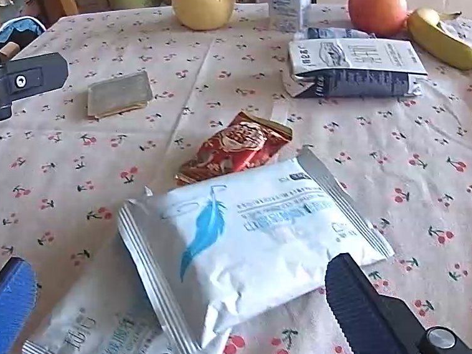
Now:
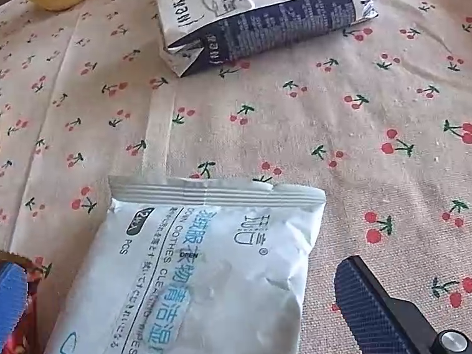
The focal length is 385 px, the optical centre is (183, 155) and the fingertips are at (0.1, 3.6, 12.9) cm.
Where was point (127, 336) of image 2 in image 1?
[248, 209]
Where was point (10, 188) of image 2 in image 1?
[160, 130]
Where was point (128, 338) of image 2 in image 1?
[248, 210]
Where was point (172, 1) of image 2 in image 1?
[299, 49]
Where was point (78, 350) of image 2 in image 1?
[220, 193]
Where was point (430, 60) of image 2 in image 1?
[447, 126]
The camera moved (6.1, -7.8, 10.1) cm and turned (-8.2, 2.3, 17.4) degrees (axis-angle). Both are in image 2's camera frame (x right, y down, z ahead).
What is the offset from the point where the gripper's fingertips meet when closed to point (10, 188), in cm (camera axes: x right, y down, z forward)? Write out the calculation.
Same point in image 1: (160, 130)
Lens distortion: too large to triangulate
Estimated depth ~ 21.7 cm
Right of the camera ~ -10.5 cm
Down from the camera ~ 2.0 cm
Offset = (right, down, depth) - fingertips = (-10.5, 2.0, 21.7) - (0.1, 3.6, 12.9) = (-10.6, -1.6, 8.8) cm
Is that point where the fingertips would close? no
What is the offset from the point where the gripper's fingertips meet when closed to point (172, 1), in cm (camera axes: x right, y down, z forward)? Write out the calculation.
Same point in image 1: (299, 49)
Lens distortion: too large to triangulate
Estimated depth ~ 22.2 cm
Right of the camera ~ -0.7 cm
Down from the camera ~ -9.4 cm
Offset = (right, down, depth) - fingertips = (-0.7, -9.4, 22.2) - (0.1, 3.6, 12.9) = (-0.8, -13.0, 9.3) cm
Is that point where the fingertips would close? no
